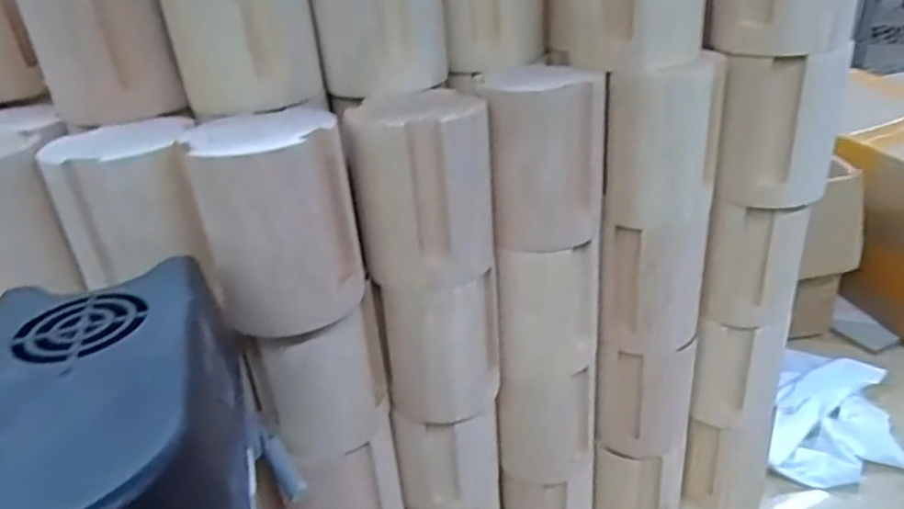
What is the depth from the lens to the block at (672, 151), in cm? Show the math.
Edges: (668, 69), (661, 226)
True size across the view: about 9.9 cm
Apparent size = sqrt((668 - 661)^2 + (226 - 69)^2) = 157 px
Focal length: about 630 px
Distance = focal length * true size / apparent size = 630 * 9.9 / 157 = 39.7 cm
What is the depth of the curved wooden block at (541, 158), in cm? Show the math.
Edges: (541, 64), (541, 252)
True size across the view: about 11.6 cm
Apparent size = 252 - 64 = 188 px
Distance = focal length * true size / apparent size = 630 * 11.6 / 188 = 38.9 cm
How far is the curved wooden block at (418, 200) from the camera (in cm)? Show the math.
Edges: (419, 91), (419, 288)
True size across the view: about 11.7 cm
Apparent size = 288 - 91 = 197 px
Distance = focal length * true size / apparent size = 630 * 11.7 / 197 = 37.4 cm
